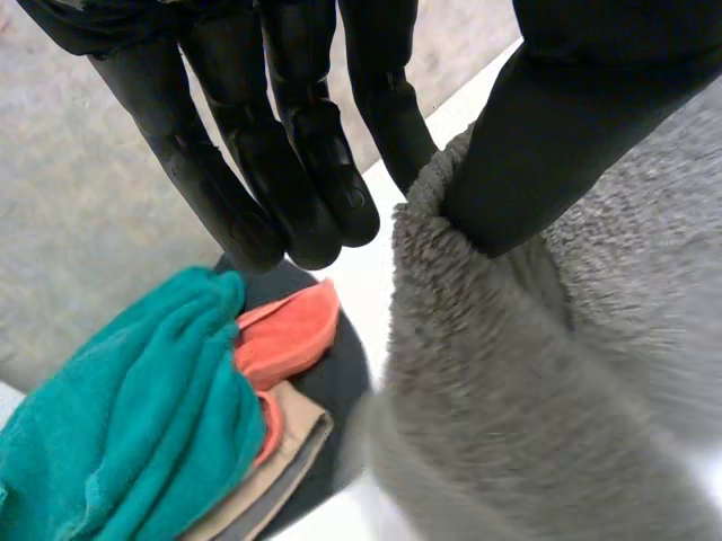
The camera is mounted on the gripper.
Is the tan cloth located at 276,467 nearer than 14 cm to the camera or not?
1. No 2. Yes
1. No
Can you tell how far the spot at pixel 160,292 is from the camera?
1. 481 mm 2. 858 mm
1. 481 mm
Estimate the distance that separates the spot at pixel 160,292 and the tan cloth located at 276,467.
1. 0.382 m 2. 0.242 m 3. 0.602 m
2. 0.242 m
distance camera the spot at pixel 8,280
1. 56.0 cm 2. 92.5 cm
1. 56.0 cm
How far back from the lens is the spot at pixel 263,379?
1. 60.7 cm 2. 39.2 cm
2. 39.2 cm
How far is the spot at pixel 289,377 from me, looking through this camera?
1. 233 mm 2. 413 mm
2. 413 mm
